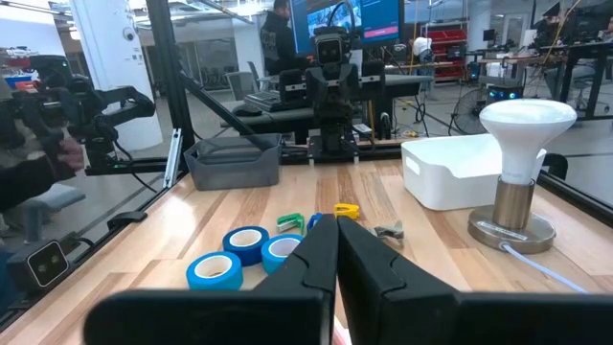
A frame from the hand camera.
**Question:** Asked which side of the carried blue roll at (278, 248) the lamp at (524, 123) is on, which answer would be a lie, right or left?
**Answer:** Left

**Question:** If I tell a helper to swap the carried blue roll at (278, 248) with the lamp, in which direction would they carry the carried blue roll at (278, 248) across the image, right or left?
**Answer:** Right

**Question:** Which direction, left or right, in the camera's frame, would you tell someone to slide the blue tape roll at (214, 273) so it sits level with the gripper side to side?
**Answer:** Right

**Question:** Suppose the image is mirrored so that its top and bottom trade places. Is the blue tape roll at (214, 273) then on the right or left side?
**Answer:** Left

